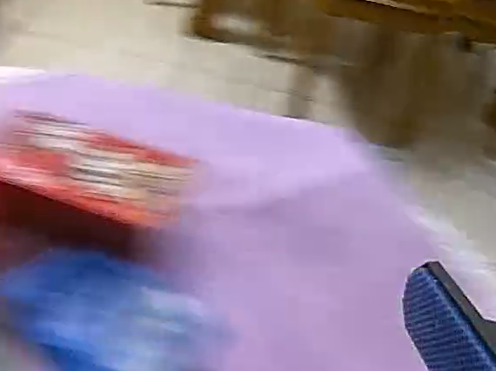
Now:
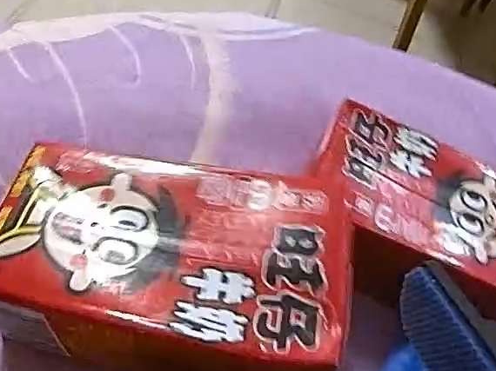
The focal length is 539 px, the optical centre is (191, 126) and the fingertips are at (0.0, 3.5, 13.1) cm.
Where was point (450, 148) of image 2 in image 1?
[104, 133]
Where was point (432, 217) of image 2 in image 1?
[67, 174]
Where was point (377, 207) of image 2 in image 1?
[13, 166]
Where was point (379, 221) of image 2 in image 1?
[10, 173]
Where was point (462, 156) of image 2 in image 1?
[113, 138]
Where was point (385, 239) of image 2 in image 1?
[10, 185]
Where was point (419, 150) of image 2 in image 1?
[64, 136]
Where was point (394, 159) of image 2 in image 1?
[41, 141]
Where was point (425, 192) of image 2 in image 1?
[64, 159]
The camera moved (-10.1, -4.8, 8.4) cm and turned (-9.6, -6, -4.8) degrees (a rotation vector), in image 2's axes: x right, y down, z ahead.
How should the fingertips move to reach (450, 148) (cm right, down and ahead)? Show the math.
In image 1: (104, 133)
Lens distortion: too large to triangulate
Estimated depth: about 16.3 cm
Right of the camera: about 8.5 cm
Down from the camera: about 0.7 cm
From the fingertips = (right, down, depth) - fingertips = (8.5, 0.7, 16.3) - (0.0, 3.5, 13.1) = (8.5, -2.8, 3.2) cm
Would closing now pinch that exact spot? no
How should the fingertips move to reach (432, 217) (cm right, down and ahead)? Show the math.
In image 1: (67, 174)
Lens distortion: too large to triangulate
Estimated depth: about 14.2 cm
Right of the camera: about 6.9 cm
Down from the camera: about 2.6 cm
From the fingertips = (right, down, depth) - fingertips = (6.9, 2.6, 14.2) - (0.0, 3.5, 13.1) = (6.9, -0.9, 1.1) cm
Would closing now pinch that exact spot? no
